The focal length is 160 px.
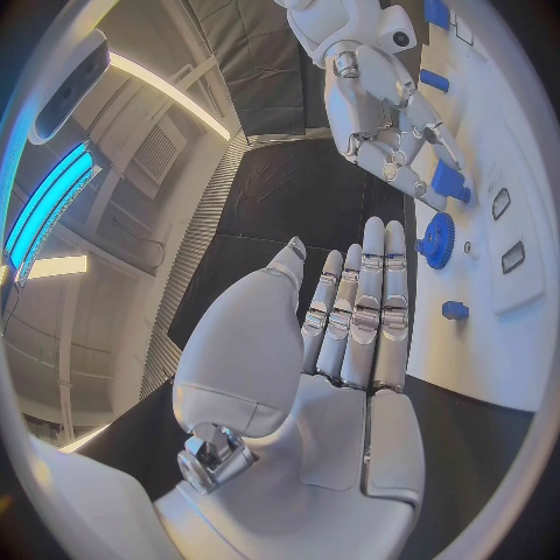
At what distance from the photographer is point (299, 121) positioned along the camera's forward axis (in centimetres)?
95.8

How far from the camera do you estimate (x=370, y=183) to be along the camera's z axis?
0.73m

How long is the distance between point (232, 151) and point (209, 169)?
1.082 ft

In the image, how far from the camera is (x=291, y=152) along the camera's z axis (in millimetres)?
1038

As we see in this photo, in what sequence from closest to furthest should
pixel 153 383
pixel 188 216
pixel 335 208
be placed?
pixel 335 208 < pixel 153 383 < pixel 188 216

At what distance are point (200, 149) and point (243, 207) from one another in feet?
4.96

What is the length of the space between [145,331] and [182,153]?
1.97m

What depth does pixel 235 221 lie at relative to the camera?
3.615ft

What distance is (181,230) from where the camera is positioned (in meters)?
1.42

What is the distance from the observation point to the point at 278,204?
964 mm

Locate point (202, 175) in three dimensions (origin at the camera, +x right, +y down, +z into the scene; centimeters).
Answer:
(-94.1, -99.1, 156.8)

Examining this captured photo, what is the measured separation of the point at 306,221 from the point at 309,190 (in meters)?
0.17

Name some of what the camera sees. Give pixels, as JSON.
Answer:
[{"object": "small blue peg", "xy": [455, 310]}]

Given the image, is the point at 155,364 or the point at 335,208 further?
the point at 155,364

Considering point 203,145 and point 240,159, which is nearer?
point 240,159

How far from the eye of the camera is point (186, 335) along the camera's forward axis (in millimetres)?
1000

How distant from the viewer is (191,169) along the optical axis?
1.67m

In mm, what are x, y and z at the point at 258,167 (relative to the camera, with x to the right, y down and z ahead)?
(-195, -729, 1138)
